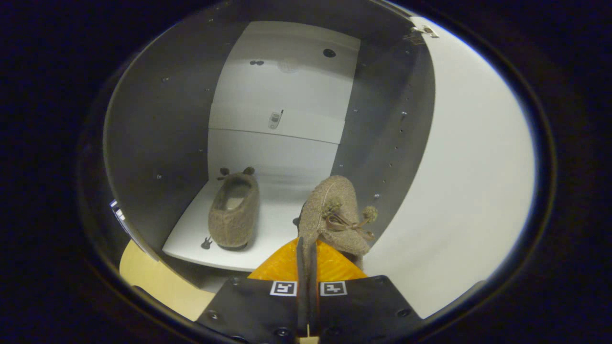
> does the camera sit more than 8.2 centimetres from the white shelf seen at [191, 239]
Yep.
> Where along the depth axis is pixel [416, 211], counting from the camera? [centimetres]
Somewhere near 16.2 centimetres.
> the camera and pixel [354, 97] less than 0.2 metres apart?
Nope.
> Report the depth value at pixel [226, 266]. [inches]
Pixel [226, 266] sits about 5.7 inches away.
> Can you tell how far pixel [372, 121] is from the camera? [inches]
10.7 inches.
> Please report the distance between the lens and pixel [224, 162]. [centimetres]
About 36.2 centimetres.
